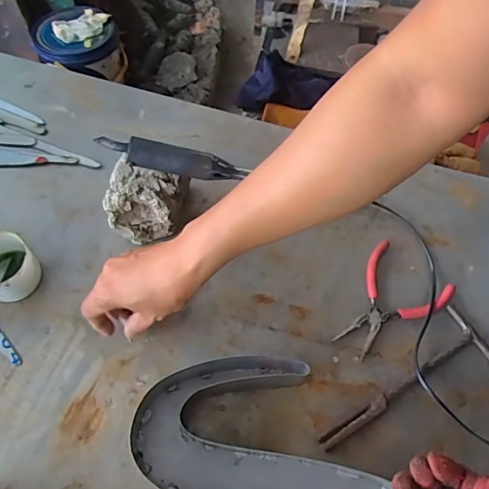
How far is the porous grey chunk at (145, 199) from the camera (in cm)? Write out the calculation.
Opposite edges: (105, 190), (179, 220)
True size parallel to the image plane ~ 9.5 cm
Size in pixels = sqrt((179 - 105)**2 + (220 - 190)**2) = 80 px
Focal length ~ 470 px
Depth = focal length * true size / size in pixels = 470 * 9.5 / 80 = 55.8 cm
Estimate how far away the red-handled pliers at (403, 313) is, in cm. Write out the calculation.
Opposite edges: (333, 341), (455, 287)
True size parallel to the image plane ~ 15.7 cm
Size in pixels = sqrt((455 - 333)**2 + (341 - 287)**2) = 133 px
Depth = focal length * true size / size in pixels = 470 * 15.7 / 133 = 55.5 cm
